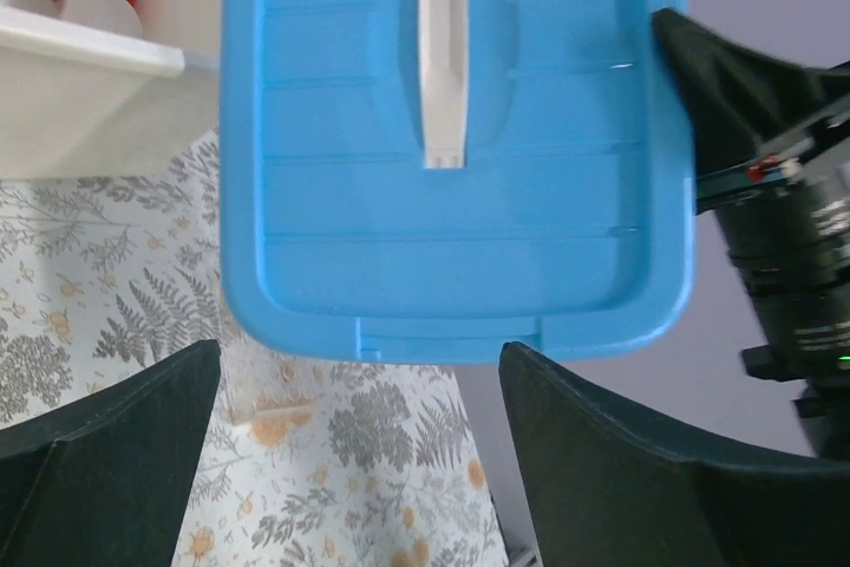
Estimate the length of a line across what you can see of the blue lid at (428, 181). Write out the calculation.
Actual size ≈ 22.5 cm
Edges: (221, 181), (692, 181)
Size in pixels = 692 - 221 = 471 px
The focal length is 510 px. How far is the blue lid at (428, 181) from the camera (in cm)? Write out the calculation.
Depth = focal length × actual size / size in pixels = 510 × 22.5 / 471 = 24.4 cm
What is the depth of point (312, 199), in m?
0.253
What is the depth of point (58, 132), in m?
0.318
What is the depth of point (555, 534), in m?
0.109
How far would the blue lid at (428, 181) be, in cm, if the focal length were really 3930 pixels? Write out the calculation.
Depth = focal length × actual size / size in pixels = 3930 × 22.5 / 471 = 187.7 cm
